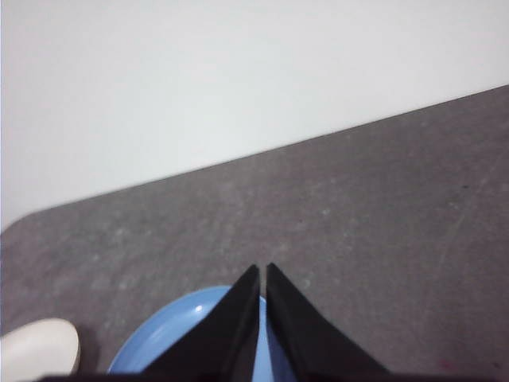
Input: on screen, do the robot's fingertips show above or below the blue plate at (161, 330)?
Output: above
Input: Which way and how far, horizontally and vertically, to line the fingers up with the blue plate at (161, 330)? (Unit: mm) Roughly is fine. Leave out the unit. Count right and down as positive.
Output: [-118, 239]
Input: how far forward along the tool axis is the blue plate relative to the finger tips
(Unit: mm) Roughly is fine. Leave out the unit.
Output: 235
